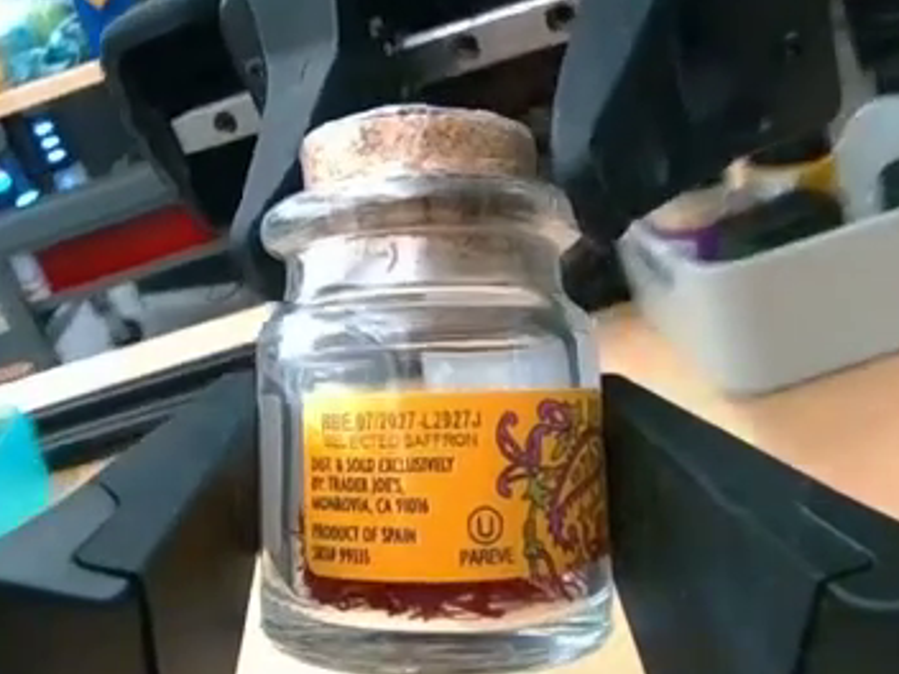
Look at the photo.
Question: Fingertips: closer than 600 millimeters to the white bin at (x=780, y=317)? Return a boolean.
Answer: true

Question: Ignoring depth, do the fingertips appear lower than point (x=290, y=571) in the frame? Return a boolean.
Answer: false

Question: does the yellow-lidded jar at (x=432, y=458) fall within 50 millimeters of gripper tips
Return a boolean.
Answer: true

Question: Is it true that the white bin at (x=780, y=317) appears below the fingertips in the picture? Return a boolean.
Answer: false

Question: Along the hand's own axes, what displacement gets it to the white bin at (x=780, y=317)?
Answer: 195 millimeters right, 97 millimeters down and 270 millimeters forward

